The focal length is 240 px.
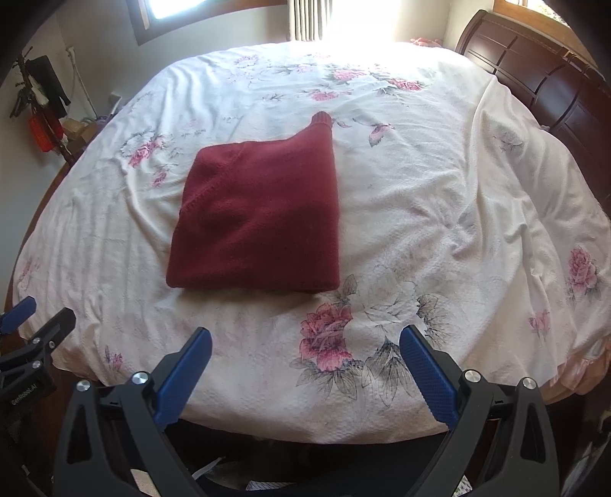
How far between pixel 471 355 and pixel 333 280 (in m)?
0.211

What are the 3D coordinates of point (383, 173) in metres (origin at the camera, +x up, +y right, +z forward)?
(0.155, 0.140, 0.384)

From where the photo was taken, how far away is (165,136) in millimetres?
524

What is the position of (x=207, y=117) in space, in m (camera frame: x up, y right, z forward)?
(0.429, -0.298, 0.567)

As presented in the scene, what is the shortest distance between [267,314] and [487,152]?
63.7 cm

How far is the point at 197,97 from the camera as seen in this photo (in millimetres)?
664

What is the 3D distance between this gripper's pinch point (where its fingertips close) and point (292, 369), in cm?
13.8

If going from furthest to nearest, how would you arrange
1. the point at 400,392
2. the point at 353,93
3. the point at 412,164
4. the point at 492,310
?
the point at 353,93, the point at 412,164, the point at 492,310, the point at 400,392

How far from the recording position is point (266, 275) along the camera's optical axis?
0.261 meters

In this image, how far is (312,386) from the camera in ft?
0.739

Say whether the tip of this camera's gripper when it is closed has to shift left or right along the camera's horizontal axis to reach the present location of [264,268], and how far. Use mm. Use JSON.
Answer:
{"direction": "left", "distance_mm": 48}

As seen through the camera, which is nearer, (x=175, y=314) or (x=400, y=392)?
(x=400, y=392)

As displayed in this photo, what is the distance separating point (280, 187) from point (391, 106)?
0.484 meters

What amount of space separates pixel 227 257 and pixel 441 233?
0.316m

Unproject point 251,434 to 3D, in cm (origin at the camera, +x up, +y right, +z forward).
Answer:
(-20.9, -6.6, 21.7)

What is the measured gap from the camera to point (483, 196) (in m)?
0.345

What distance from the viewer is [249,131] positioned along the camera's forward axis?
0.485 metres

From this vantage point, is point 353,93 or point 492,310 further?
point 353,93

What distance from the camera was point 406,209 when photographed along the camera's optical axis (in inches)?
13.48

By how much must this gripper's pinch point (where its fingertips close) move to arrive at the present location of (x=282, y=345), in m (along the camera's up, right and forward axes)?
(-0.060, -0.028, 0.123)

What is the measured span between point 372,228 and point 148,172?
1.692 feet

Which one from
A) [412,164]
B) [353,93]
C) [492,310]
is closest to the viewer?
[492,310]

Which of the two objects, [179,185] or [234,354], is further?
[179,185]

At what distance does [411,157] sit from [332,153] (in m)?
0.198

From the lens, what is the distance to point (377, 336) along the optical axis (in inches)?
9.74

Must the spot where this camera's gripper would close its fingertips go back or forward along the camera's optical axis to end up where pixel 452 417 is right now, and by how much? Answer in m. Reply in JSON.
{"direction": "back", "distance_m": 0.070}

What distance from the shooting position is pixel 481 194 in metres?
0.349
